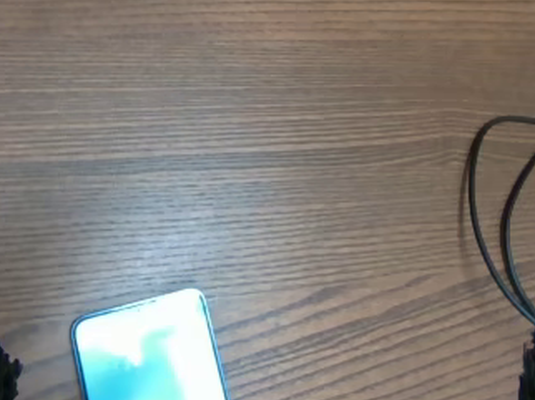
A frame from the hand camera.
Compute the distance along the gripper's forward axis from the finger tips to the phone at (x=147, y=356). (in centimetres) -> 15.4 centimetres
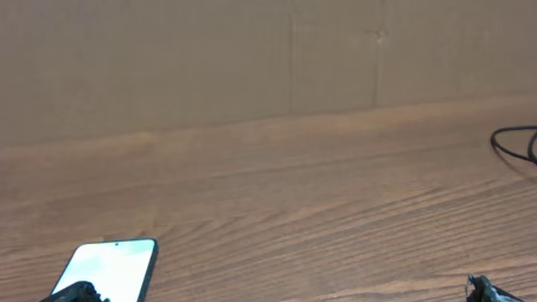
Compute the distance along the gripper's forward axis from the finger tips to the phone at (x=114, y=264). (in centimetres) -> 19.4 centimetres
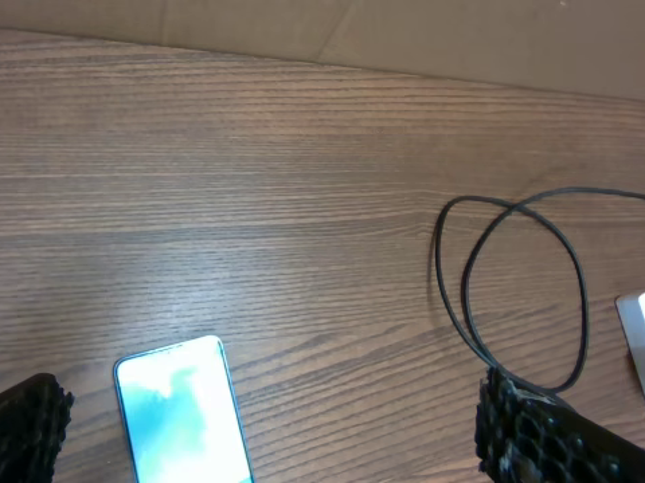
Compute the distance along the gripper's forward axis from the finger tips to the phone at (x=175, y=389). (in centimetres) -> 15.4 centimetres
